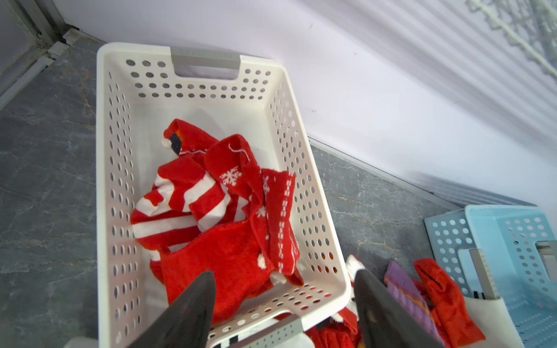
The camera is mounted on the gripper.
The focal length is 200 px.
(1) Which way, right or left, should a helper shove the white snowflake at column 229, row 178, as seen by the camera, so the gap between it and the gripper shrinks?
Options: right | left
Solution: right
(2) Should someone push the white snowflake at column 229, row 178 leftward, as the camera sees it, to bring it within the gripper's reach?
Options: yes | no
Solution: no
